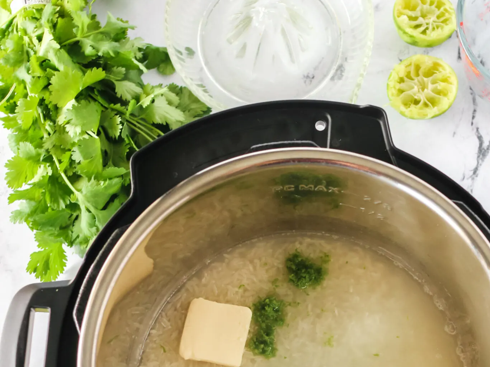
Measure how far the point at (370, 270) and the pat of butter at (215, 332) are from each other. Roughly is fine. 11 cm
Give me the depth of the pat of butter. Roughly is fine. 54 cm
Distance from the point at (124, 112) to the point at (287, 53)? Roughly is fine. 13 cm
What's the depth to the point at (287, 53)? Roughly is fine. 60 cm
is the point at (370, 270) further away than 28 cm from cam
Return a boolean. true
